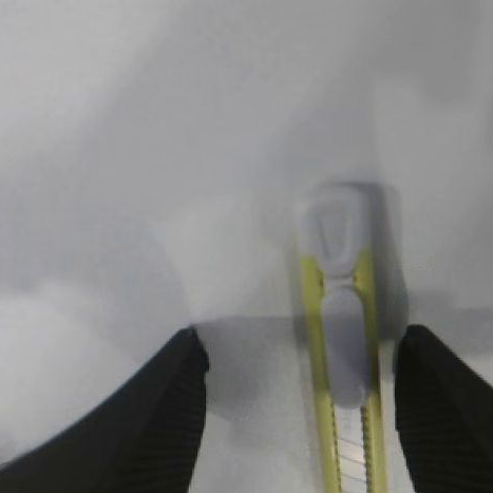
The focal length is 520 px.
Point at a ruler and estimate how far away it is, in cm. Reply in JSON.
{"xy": [333, 216], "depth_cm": 10.2}
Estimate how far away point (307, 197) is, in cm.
10.8
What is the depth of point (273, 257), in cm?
11.3
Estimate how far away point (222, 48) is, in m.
0.102
